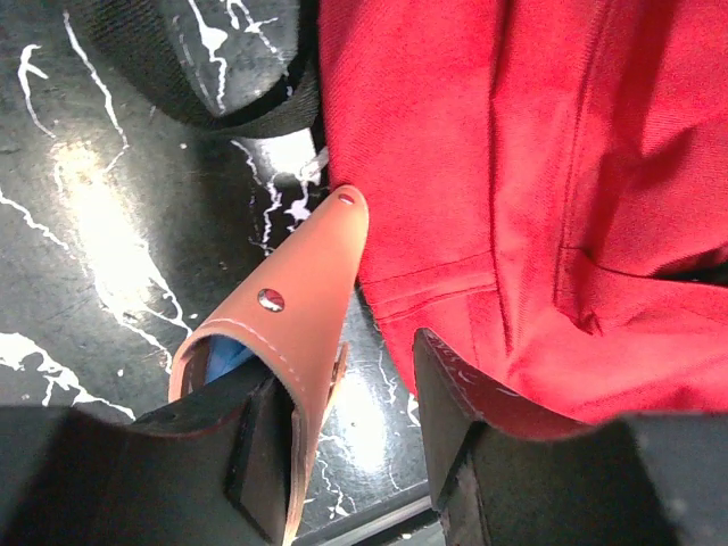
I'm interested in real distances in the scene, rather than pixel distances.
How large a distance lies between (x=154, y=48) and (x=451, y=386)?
139 millimetres

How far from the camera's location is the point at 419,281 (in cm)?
19.7

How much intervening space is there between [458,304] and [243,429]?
15.3 centimetres

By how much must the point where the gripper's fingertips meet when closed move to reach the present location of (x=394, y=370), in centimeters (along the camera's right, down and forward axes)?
(1.7, 3.1, 9.1)

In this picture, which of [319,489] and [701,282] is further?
[319,489]

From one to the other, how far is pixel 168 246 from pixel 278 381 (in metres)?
0.104

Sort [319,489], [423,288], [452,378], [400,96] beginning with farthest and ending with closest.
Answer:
[319,489] > [423,288] > [400,96] > [452,378]

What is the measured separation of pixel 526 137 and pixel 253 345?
0.448ft

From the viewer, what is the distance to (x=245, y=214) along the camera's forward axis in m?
0.181

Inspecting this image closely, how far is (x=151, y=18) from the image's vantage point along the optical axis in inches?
5.60

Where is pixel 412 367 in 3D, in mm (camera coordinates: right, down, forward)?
(22, 42, 207)

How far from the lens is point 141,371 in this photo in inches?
7.52

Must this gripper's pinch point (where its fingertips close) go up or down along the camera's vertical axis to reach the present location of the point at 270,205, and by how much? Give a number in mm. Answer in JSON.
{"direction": "up", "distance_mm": 49}

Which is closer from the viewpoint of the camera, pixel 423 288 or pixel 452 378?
pixel 452 378

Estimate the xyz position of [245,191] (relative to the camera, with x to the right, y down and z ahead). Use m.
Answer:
(-0.048, -0.034, 0.177)

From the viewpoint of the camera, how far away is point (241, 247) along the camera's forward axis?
0.185m

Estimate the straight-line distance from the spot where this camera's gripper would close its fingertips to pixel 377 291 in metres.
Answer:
0.045

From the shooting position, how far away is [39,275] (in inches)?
6.43

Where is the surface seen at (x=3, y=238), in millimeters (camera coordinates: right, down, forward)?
(-128, -14, 155)

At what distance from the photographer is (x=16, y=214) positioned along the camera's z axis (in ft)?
0.503

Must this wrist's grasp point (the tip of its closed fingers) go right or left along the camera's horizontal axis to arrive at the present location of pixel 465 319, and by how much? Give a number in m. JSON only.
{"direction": "right", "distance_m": 0.050}

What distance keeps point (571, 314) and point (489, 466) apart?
0.173 metres

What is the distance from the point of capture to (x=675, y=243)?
164 mm

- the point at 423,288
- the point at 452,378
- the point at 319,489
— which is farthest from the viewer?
the point at 319,489

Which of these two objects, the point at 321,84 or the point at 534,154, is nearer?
the point at 321,84

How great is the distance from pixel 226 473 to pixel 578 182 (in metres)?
0.176

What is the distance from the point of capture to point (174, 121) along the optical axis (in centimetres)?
15.9
